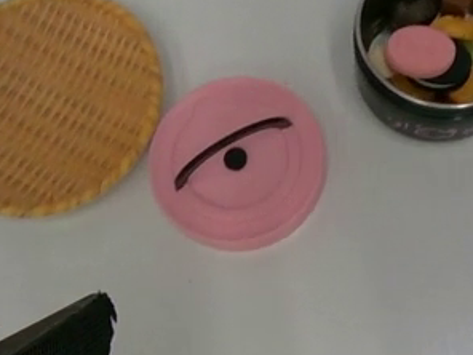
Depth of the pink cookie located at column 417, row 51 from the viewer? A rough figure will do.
16 inches

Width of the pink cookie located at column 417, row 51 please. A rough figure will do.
2 inches

